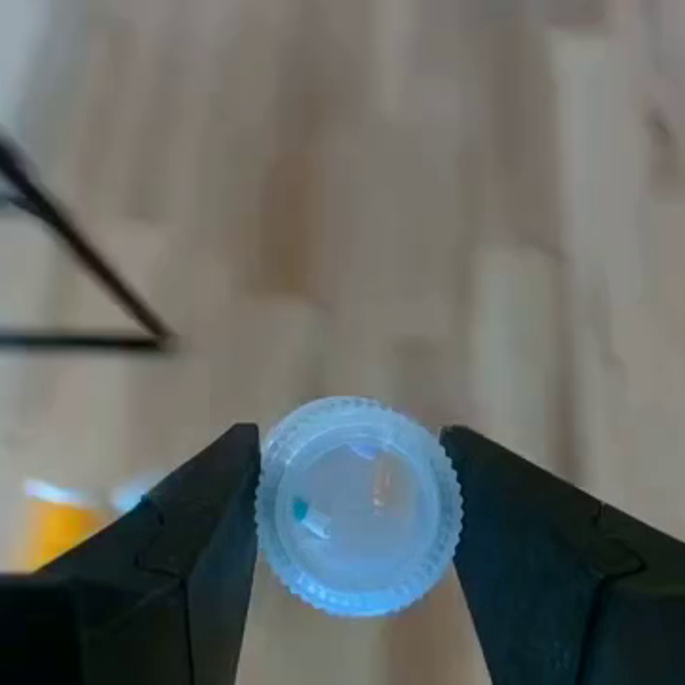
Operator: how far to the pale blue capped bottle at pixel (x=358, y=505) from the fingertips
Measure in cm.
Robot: 1.7 centimeters.
